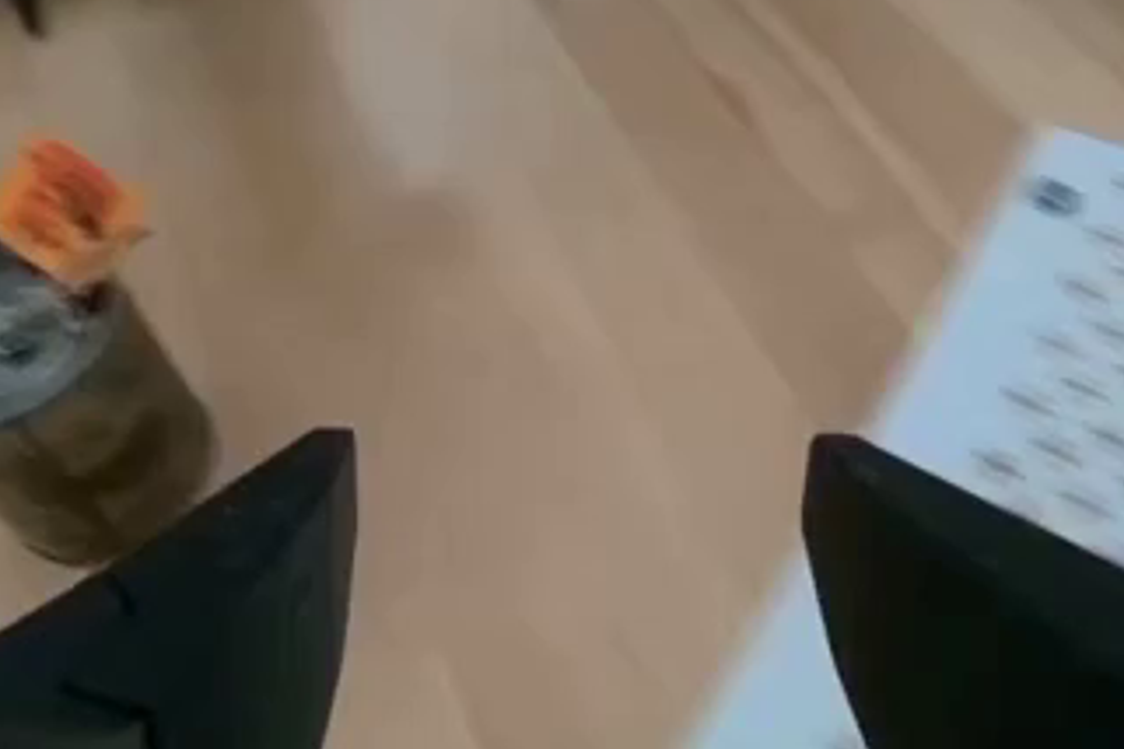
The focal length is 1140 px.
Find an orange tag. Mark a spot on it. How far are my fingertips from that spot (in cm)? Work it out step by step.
Where the fingertips would meet: at (598, 480), depth ~ 10.9 cm
Orange tag: at (61, 211), depth ~ 34.6 cm
Ahead = object depth - fingertip depth = 34.6 - 10.9 = 23.7 cm
Right of the fingertips ~ -14.1 cm
Down from the fingertips ~ -4.1 cm
Distance = sqrt(ahead**2 + right**2 + down**2) = sqrt(23.7**2 + (-14.1)**2 + (-4.1)**2) = 27.9 cm
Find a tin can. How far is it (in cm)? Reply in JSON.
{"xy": [29, 379], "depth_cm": 32.1}
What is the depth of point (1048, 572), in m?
0.076
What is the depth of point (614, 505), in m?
0.370
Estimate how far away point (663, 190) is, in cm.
45.1
